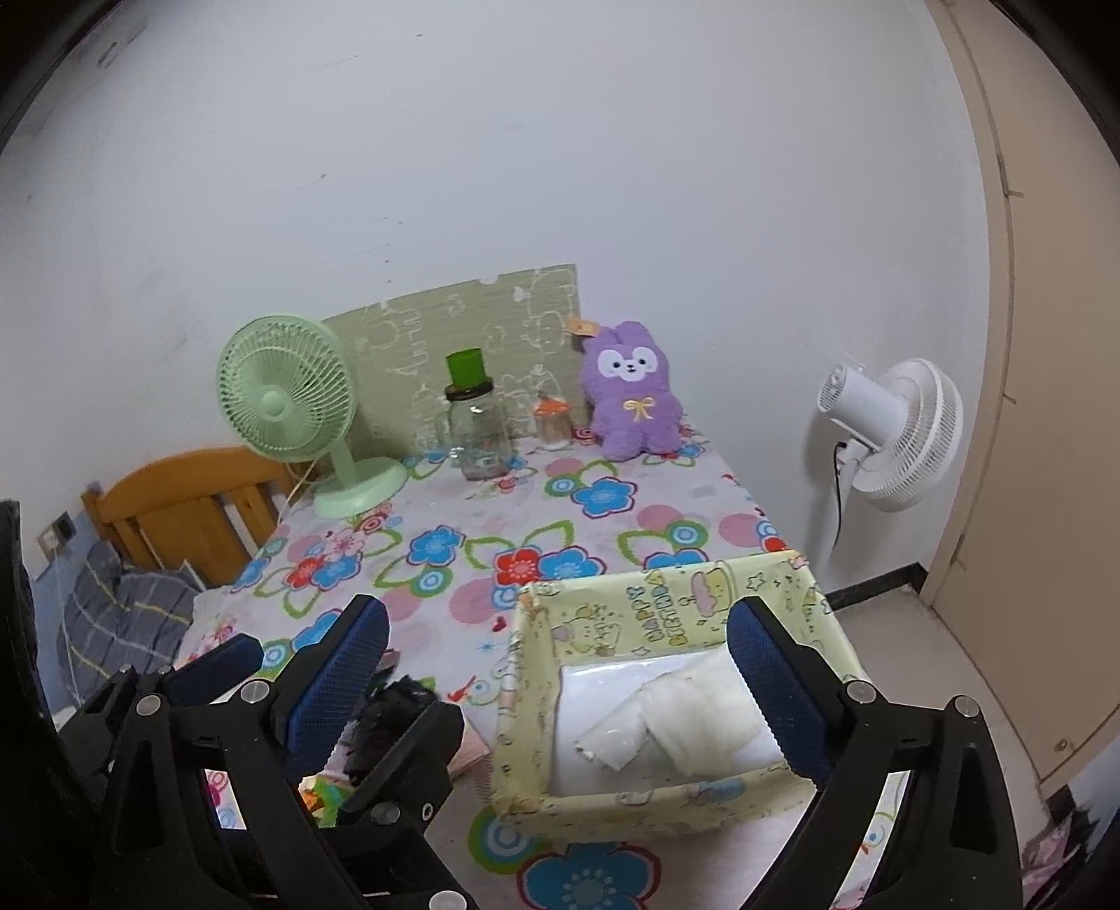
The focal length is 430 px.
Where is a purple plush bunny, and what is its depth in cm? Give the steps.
Position in the image: (634, 396)
Opposite edges: (583, 396), (670, 377)
Apparent size = √((670 - 583)² + (396 - 377)²) = 89 px
Real size ≈ 13.5 cm
Depth = focal length × real size / apparent size = 430 × 13.5 / 89 = 65.2 cm
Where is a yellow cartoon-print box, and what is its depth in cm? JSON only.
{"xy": [701, 610], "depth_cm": 28.0}
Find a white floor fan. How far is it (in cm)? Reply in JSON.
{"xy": [890, 435], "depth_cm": 57.0}
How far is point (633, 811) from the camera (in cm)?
14.5
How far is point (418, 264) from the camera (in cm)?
60.9
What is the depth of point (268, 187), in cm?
49.8
